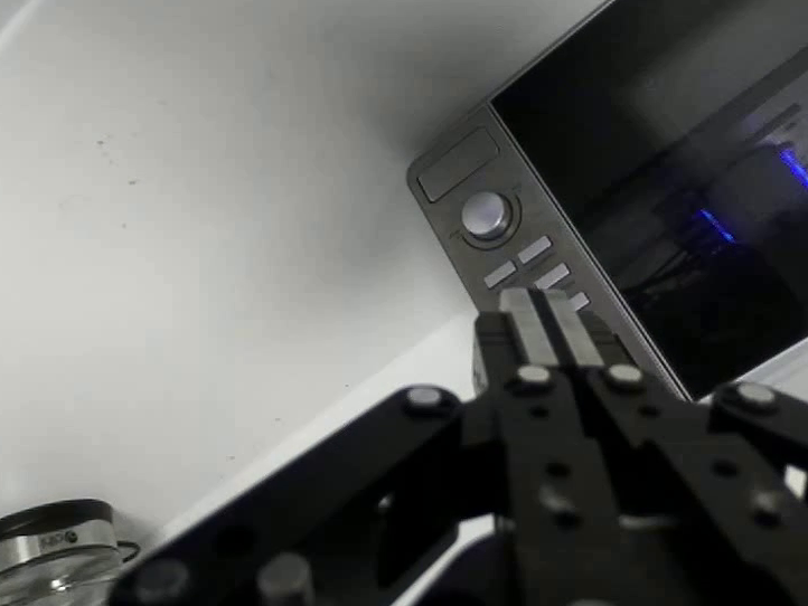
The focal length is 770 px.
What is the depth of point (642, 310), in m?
0.446
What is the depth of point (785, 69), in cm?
43.6
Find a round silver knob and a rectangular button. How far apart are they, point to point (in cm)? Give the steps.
Round silver knob: at (488, 207), depth ≈ 49.0 cm
Rectangular button: at (472, 151), depth ≈ 51.6 cm
Offset across the image ≈ 4.0 cm
Depth offset = 51.6 - 49.0 = 2.6 cm
Straight-line distance = √(offset across the image² + depth offset²) = √(4.0² + 2.6²) = 4.8 cm
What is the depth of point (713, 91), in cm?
45.1
